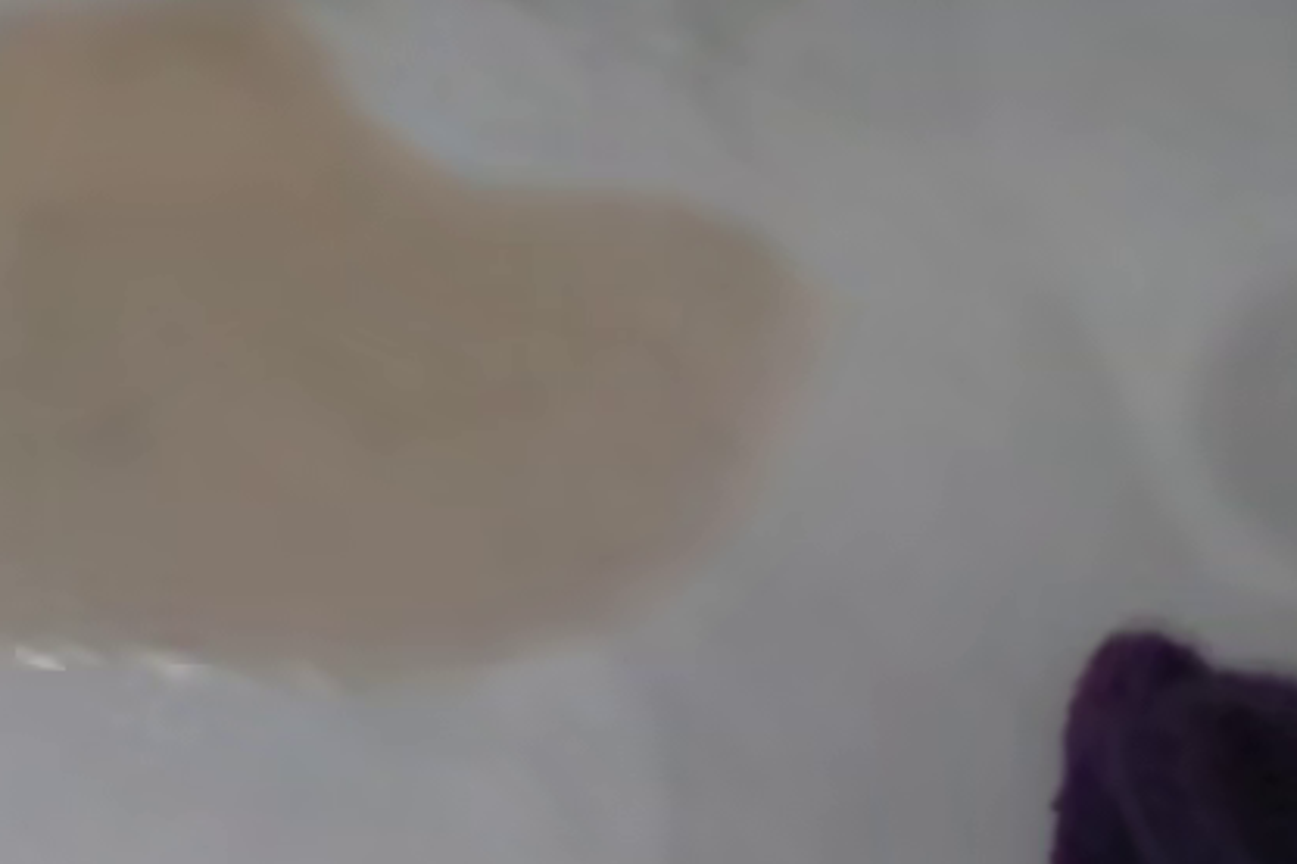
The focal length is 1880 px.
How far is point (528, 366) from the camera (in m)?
0.215
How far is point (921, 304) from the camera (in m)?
0.220
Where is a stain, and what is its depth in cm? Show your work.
Pixel: (257, 344)
Opposite edges: (282, 669), (327, 72)
Size in pixels = sqrt((327 - 282)^2 + (669 - 72)^2) = 599 px
Actual size ≈ 6.8 cm
Distance = focal length * actual size / size in pixels = 1880 * 6.8 / 599 = 21.3 cm
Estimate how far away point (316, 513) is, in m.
0.209
